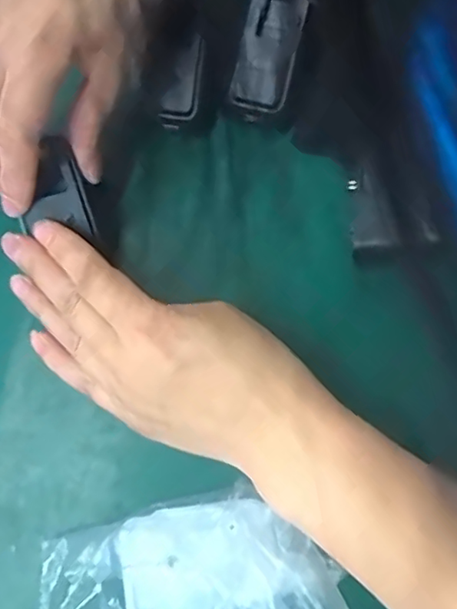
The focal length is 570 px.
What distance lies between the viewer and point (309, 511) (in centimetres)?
22.5

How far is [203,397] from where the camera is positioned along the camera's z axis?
0.226 meters

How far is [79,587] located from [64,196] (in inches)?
7.05

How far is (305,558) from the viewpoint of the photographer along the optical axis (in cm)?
25.5

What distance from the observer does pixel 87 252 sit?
25.1 centimetres

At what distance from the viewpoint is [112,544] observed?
0.881ft

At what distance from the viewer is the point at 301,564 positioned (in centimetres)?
25.4

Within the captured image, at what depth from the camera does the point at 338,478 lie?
0.225m

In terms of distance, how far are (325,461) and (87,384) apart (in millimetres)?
114

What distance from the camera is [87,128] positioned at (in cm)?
26.5

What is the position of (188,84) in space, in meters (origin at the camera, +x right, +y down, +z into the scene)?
(-0.021, -0.114, 0.290)

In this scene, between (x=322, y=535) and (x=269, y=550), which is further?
(x=269, y=550)

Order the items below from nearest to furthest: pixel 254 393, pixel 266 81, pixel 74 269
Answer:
pixel 254 393, pixel 74 269, pixel 266 81

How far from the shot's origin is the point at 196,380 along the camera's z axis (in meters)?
0.226

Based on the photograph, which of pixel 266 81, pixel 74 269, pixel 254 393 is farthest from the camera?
pixel 266 81

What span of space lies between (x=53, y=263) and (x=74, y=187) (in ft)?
0.133

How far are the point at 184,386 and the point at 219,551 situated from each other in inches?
3.50

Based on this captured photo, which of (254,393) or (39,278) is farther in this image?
(39,278)

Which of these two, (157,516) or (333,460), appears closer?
(333,460)

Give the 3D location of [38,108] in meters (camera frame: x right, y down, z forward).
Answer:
(-0.078, -0.080, 0.231)

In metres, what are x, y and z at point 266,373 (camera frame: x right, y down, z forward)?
(0.015, 0.027, 0.224)

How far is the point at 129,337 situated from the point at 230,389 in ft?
0.152

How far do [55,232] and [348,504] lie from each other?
0.170 metres
